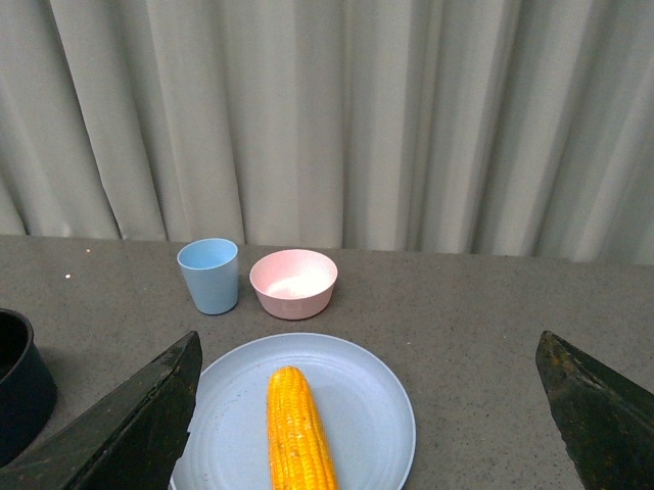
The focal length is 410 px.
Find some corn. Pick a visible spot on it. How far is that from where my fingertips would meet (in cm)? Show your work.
Where the fingertips would meet: pixel (359, 341), depth ≈ 10.0 cm
Corn: pixel (298, 449), depth ≈ 32.7 cm
Forward = object depth - fingertip depth = 32.7 - 10.0 = 22.7 cm
Right of the fingertips ≈ -3.1 cm
Down from the fingertips ≈ 13.9 cm
Straight-line distance = sqrt(forward^2 + right^2 + down^2) = sqrt(22.7^2 + (-3.1)^2 + 13.9^2) = 26.8 cm
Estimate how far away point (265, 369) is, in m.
0.45
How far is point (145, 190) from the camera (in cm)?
67.7
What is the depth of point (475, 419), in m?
0.41
